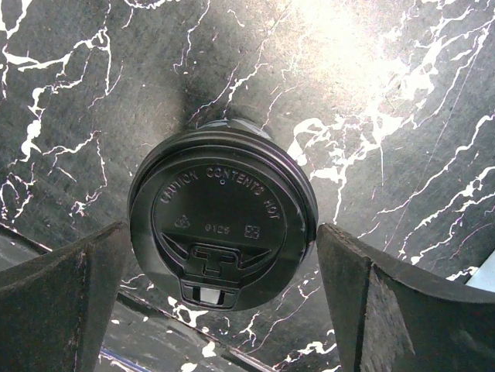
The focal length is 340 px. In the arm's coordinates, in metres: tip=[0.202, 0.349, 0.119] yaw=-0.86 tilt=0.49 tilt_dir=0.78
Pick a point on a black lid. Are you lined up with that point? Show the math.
Black lid: pixel (223, 207)
Spot straight below the gripper: (221, 229)
Gap right in the image ≈ 0.001 m
Gap up in the image ≈ 0.012 m
Image right, in the arm's axes = (cos(yaw), sin(yaw)) = (cos(-0.86), sin(-0.86)) = (0.652, -0.758)
Image up, in the arm's axes = (-sin(yaw), cos(yaw)) = (0.758, 0.652)
Move = gap right × image right + gap up × image up = 0.001 × (0.652, -0.758) + 0.012 × (0.758, 0.652) = (0.010, 0.007) m
Target = tip + move = (0.202, 0.349) + (0.010, 0.007) = (0.212, 0.356) m
Length of the move = √(0.010² + 0.007²) = 0.012 m
Lined up (within 0.02 m)? 0.012 < 0.02, so yes
